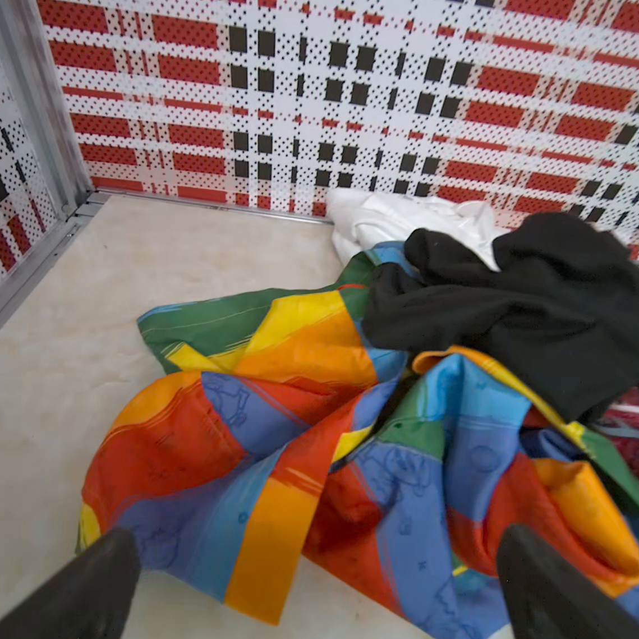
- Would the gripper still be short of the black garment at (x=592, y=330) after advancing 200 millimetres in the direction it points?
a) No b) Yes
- a
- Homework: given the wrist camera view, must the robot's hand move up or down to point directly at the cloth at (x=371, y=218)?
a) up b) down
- a
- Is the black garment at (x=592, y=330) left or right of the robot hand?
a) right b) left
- a
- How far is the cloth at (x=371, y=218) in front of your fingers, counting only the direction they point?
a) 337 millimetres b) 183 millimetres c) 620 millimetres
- a
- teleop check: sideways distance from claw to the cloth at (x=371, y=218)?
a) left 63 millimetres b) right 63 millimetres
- b
